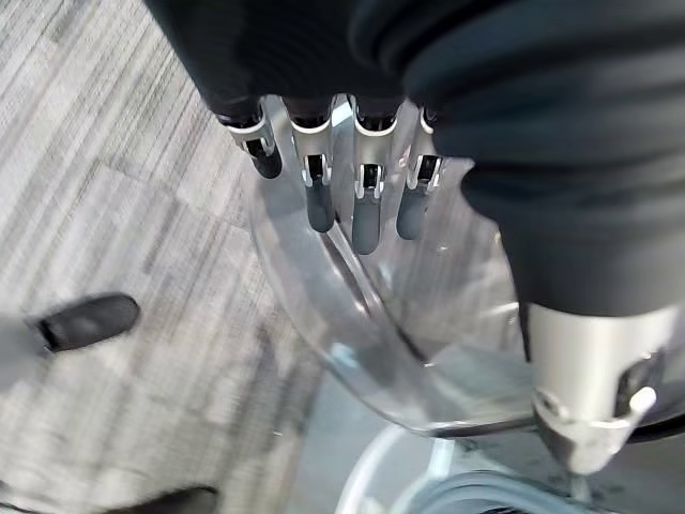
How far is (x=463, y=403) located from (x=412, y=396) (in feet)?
0.115

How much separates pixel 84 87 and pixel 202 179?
20.9 centimetres

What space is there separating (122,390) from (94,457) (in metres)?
0.101

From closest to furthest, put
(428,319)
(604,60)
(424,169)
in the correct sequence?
1. (604,60)
2. (424,169)
3. (428,319)

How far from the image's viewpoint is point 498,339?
240 millimetres

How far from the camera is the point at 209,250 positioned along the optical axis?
58.6 centimetres

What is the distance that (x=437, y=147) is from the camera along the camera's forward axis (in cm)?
6.9

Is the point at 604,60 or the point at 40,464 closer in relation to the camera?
the point at 604,60

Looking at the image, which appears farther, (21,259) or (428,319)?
(21,259)

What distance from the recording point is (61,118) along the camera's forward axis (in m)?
0.502

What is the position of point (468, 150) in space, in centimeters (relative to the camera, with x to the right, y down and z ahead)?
(2.1, -2.3, 6.0)

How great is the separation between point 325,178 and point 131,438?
57.0 centimetres

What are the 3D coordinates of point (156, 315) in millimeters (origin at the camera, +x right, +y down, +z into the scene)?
(-313, 62, 546)

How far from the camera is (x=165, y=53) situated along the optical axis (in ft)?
1.857

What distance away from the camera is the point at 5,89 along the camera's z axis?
1.549 feet

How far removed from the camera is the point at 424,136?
0.136m

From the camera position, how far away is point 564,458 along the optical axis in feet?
0.288

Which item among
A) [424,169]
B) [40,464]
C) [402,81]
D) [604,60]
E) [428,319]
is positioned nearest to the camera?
[604,60]

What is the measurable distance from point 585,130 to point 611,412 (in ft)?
0.200

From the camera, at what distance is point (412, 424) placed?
242 mm

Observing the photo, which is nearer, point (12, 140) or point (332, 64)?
point (332, 64)

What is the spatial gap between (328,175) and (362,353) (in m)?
0.145

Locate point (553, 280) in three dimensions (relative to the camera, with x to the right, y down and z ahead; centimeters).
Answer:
(3.7, 0.1, 6.1)
